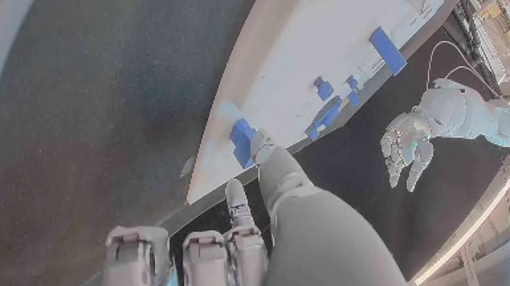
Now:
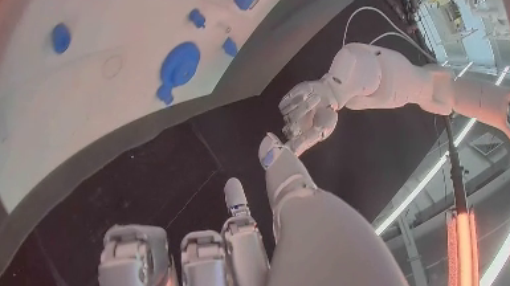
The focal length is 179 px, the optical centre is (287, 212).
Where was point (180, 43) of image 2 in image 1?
[334, 96]
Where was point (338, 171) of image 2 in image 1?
[409, 199]
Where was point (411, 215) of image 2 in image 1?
[474, 246]
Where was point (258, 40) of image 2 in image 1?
[364, 88]
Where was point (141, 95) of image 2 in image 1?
[298, 130]
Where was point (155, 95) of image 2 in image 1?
[302, 131]
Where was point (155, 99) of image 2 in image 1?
[301, 133]
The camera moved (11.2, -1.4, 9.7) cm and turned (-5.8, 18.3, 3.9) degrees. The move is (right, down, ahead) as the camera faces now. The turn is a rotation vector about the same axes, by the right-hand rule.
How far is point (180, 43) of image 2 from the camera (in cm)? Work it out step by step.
Same point in image 1: (334, 96)
Lens distortion: too large to triangulate
Estimated depth ≈ 15.9 cm
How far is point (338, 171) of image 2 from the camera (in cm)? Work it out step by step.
Same point in image 1: (409, 199)
Lens distortion: too large to triangulate
Estimated depth ≈ 110.0 cm
